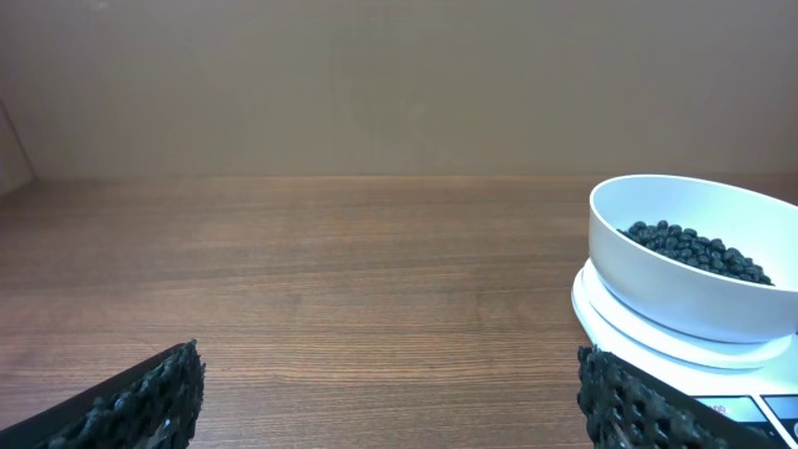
1. How far forward along the gripper's axis does the crisp scale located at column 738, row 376 sit relative to the gripper's fingertips?
About 0.129 m.
2. Sideways, where's the bowl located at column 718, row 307 compared to the fingertips?
Right: 0.196 m.
3. up or down in the picture so the gripper points at the crisp scale
Down.
4. What is the remaining forward travel for the fingers to reach the bowl?
About 0.129 m.
5. What lateral offset do the fingertips have to make up to be aligned with the crisp scale?
Right: 0.230 m.
